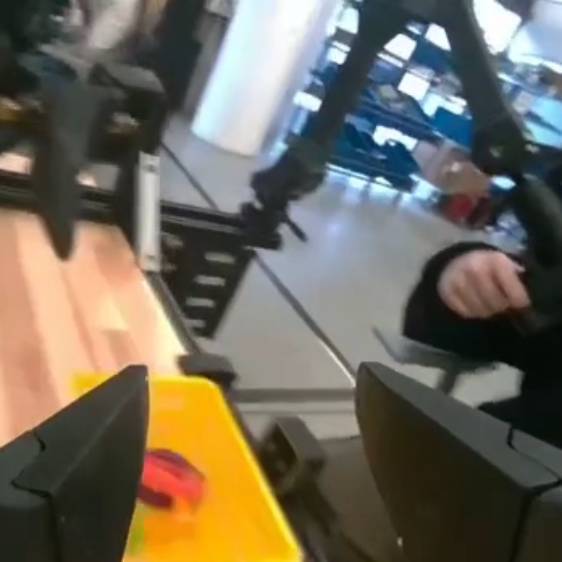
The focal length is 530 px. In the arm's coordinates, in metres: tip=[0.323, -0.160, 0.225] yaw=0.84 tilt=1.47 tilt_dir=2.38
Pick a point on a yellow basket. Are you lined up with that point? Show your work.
Yellow basket: at (238, 548)
Spot straight below the gripper: below the image
Offset right in the image ≈ 0.084 m
Offset up in the image ≈ 0.140 m
Image right, in the arm's axes = (cos(yaw), sin(yaw)) = (cos(0.84), sin(0.84)) = (0.667, 0.745)
Image up, in the arm's axes = (-sin(yaw), cos(yaw)) = (-0.745, 0.667)
Move = offset right × image right + offset up × image up = 0.084 × (0.667, 0.745) + 0.140 × (-0.745, 0.667) = (-0.048, 0.156) m
Goal = tip + move = (0.323, -0.160) + (-0.048, 0.156) = (0.275, -0.004) m
Distance to move = √((-0.048)² + 0.156²) = 0.163 m
Lined up (within 0.02 m)? 0.163 ≥ 0.02, so no
